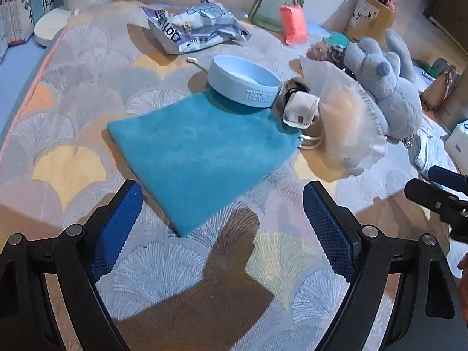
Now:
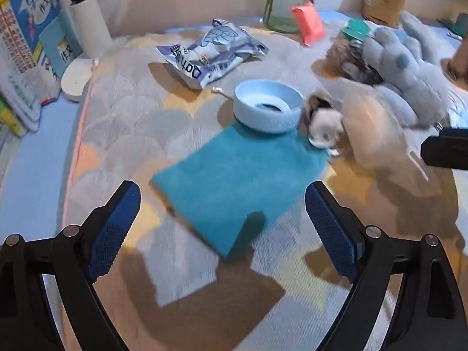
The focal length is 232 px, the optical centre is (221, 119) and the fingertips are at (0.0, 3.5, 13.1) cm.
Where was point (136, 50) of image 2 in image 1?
[118, 10]
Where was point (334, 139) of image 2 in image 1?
[308, 122]
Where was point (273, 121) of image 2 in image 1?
[249, 92]
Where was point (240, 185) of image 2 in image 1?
[204, 151]
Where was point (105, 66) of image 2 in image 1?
[84, 16]
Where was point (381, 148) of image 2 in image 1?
[356, 140]
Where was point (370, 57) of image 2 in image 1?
[351, 61]
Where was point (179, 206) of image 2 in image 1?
[132, 160]
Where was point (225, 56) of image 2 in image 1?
[208, 30]
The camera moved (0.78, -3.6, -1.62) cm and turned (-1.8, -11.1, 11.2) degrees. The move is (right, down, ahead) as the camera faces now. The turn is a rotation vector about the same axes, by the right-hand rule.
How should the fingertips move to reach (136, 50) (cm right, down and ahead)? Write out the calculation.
Same point in image 1: (118, 10)
Lens distortion: too large to triangulate
Depth by eye ~ 31.5 cm
Right of the camera ~ -12.5 cm
Down from the camera ~ -10.1 cm
From the fingertips = (right, down, depth) - fingertips = (-12.5, -10.1, 31.5) - (0.0, 3.5, 13.1) = (-12.5, -13.6, 18.4) cm
Between the fingers? no
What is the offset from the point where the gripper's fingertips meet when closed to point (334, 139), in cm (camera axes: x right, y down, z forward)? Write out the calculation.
Same point in image 1: (308, 122)
Lens distortion: large, but it mostly cancels out here
With the camera's turn undone = (308, 122) rotated by (1.8, 11.1, -11.2) degrees = (362, 91)
Parallax in y = 91 - 139 = -48 px
Pixels from centre = 91 - 119 = -28 px
Depth = (focal length * move down - pixels from centre * move ahead) / parallax = (232 * (-3.6) - (-28) * (-1.62)) / (-48) = (-835.2 - 45.36) / (-48) = -880.56 / (-48) = 18.3 cm
Right of the camera ~ 9.8 cm
Down from the camera ~ 1.7 cm
From the fingertips = (right, down, depth) - fingertips = (9.8, 1.7, 18.3) - (0.0, 3.5, 13.1) = (9.8, -1.8, 5.2) cm
Between the fingers? no
